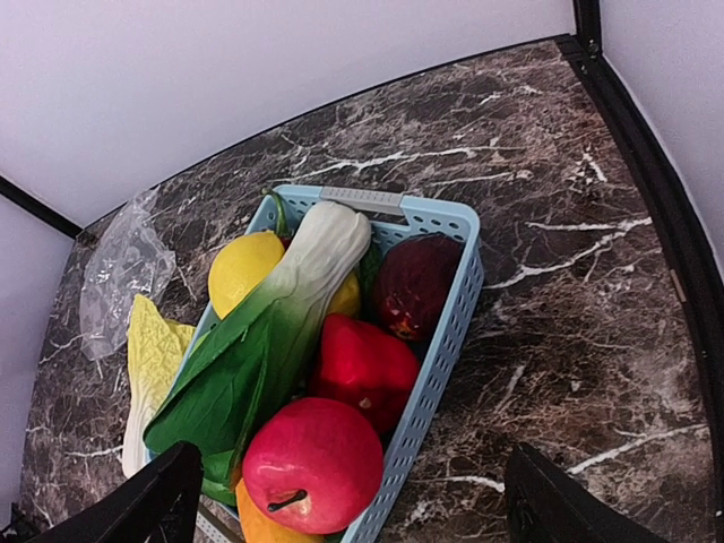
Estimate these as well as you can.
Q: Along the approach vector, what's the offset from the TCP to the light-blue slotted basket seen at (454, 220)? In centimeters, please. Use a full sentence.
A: The axial distance from the jaws to the light-blue slotted basket is 19.4 cm.
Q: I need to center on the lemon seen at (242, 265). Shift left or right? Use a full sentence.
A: From the hand's current position, the lemon seen at (242, 265) is to the left.
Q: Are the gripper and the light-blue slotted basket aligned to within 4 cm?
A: Nope
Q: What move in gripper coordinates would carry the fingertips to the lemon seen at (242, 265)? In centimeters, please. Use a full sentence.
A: Move the gripper 8.6 cm to the left, 3.5 cm down and 20.6 cm forward.
